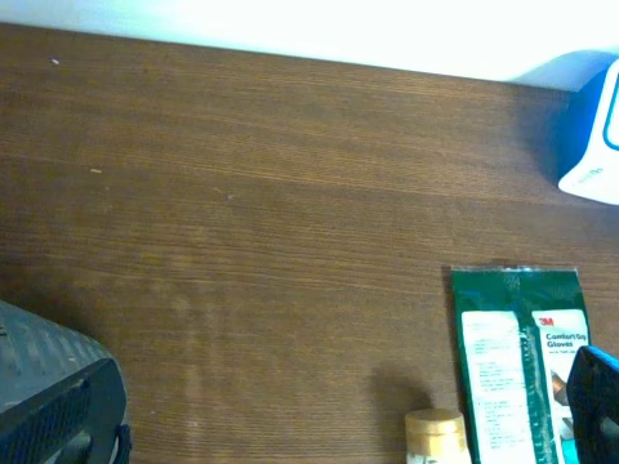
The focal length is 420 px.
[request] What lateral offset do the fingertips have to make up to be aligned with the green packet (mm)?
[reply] right by 176 mm
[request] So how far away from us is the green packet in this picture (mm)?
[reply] 395 mm
